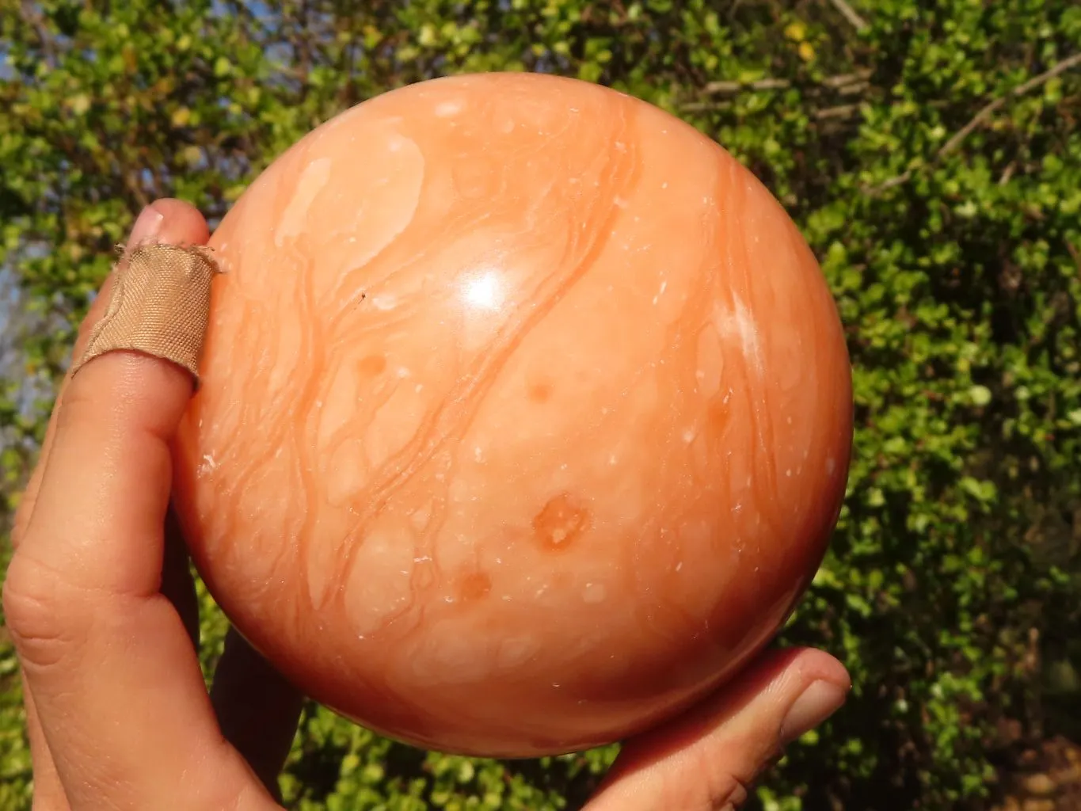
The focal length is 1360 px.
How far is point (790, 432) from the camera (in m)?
0.208
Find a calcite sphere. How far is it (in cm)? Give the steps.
Pixel: (510, 415)
Edge pixels: (446, 751), (580, 85)
Apparent size = sqrt((580 - 446)^2 + (751 - 85)^2) = 679 px
Actual size: about 10.1 cm
Distance from the camera = focal length * actual size / apparent size = 1360 * 10.1 / 679 = 20.2 cm
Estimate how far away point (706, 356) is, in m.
0.201
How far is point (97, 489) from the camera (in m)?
0.206
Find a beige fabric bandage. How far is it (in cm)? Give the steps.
Pixel: (157, 306)
Edge pixels: (73, 375), (209, 249)
Apparent size = sqrt((209 - 73)^2 + (375 - 249)^2) = 185 px
Actual size: about 2.9 cm
Distance from the camera = focal length * actual size / apparent size = 1360 * 2.9 / 185 = 21.3 cm
